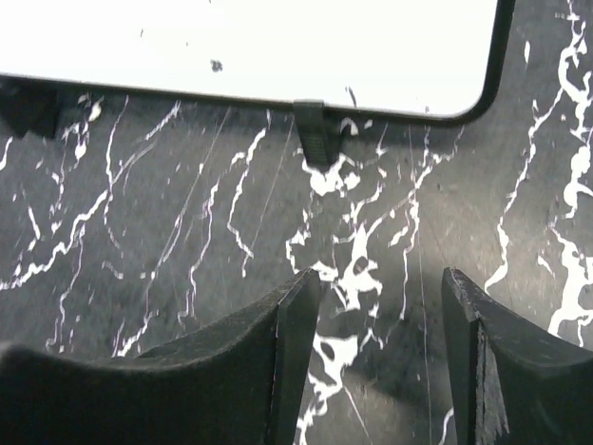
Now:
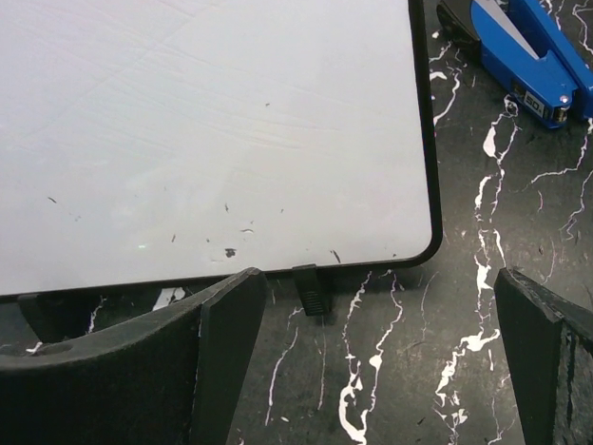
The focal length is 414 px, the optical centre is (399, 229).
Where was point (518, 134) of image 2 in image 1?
out of view
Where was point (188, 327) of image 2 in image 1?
on the gripper
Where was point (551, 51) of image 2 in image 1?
out of view
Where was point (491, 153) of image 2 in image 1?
out of view
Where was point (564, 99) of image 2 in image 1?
out of view
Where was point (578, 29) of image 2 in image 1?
out of view
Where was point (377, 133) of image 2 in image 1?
out of view
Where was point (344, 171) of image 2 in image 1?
out of view
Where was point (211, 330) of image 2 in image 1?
on the gripper
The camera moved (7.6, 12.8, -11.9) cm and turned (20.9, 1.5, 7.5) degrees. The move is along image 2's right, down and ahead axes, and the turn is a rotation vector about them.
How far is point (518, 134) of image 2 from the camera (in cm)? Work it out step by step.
Match in image 1: out of view, so can't triangulate
Depth: about 29.2 cm
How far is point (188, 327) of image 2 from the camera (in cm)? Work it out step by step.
Match in image 1: it moves with the camera, so can't triangulate
Depth: about 9.6 cm
